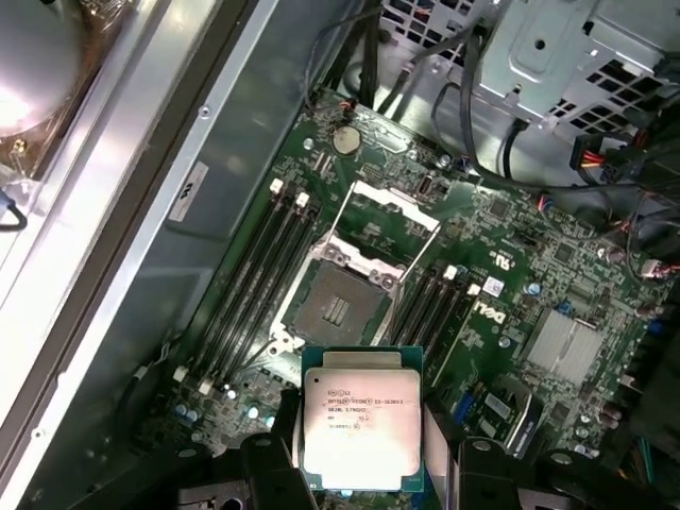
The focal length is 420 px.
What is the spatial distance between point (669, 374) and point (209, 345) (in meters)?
0.320

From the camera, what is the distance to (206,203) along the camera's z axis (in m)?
0.226

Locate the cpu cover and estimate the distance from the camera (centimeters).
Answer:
[395,200], 25.9 centimeters

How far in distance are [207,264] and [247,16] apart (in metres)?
0.164

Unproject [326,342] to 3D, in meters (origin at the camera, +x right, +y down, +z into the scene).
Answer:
(-0.008, 0.057, 0.304)

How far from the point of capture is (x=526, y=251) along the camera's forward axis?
1.016ft

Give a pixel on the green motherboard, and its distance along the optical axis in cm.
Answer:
(511, 266), 30.9 cm

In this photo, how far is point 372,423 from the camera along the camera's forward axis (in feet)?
0.481

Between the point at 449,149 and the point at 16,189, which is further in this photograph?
the point at 16,189

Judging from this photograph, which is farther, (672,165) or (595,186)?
(595,186)

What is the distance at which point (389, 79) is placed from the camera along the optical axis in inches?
12.85

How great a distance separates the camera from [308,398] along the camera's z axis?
0.487ft

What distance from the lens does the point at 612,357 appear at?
0.308m

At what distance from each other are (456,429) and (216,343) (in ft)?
0.721

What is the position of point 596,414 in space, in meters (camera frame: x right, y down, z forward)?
(0.191, 0.112, 0.308)

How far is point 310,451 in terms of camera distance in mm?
148

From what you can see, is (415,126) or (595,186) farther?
(415,126)

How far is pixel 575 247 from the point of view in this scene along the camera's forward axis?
1.017ft

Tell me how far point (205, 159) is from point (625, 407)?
0.331 m
